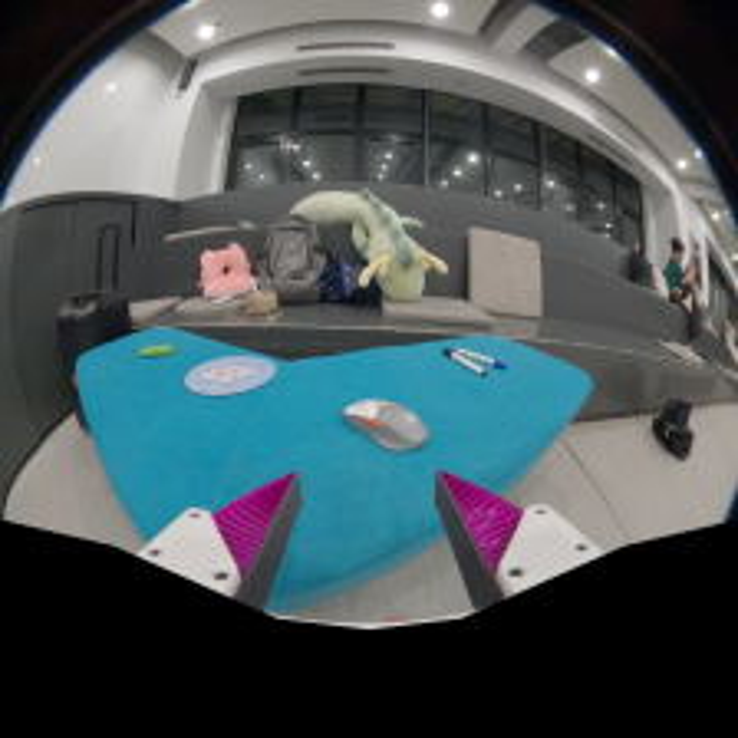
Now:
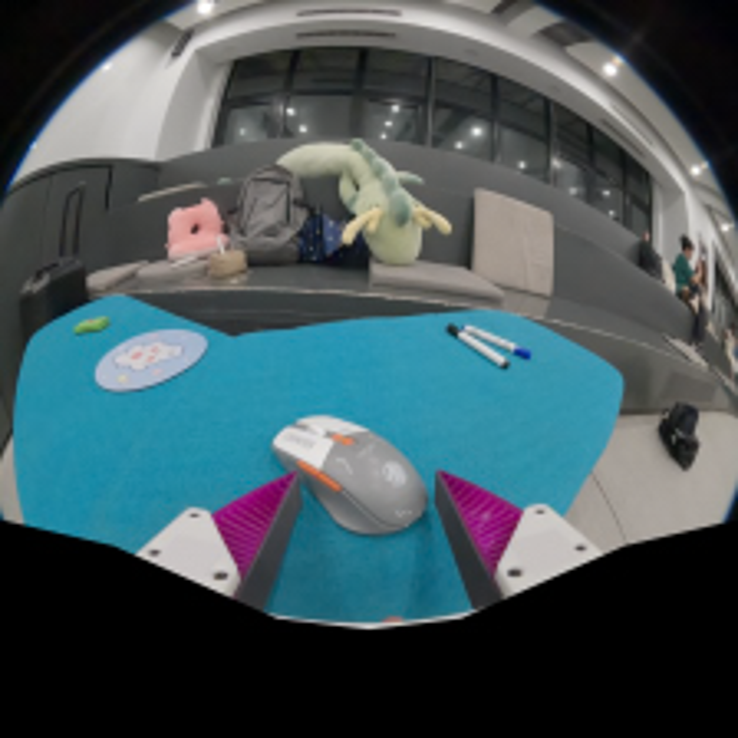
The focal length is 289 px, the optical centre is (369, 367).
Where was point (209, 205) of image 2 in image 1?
[236, 249]
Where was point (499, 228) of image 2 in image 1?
[491, 262]
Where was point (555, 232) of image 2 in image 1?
[542, 260]
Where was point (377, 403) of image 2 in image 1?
[398, 397]
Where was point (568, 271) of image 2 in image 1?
[557, 293]
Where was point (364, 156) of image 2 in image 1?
[371, 206]
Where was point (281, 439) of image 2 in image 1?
[349, 411]
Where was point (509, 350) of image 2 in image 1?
[488, 364]
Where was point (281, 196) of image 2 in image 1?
[303, 242]
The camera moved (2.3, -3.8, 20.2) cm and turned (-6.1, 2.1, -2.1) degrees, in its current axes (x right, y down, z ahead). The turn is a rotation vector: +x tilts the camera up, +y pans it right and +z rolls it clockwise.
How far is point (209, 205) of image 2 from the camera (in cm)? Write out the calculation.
In image 1: (236, 249)
Lens distortion: too large to triangulate
Depth ≈ 103.1 cm
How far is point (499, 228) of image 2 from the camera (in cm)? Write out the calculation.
In image 1: (491, 262)
Lens distortion: too large to triangulate
Depth ≈ 113.1 cm
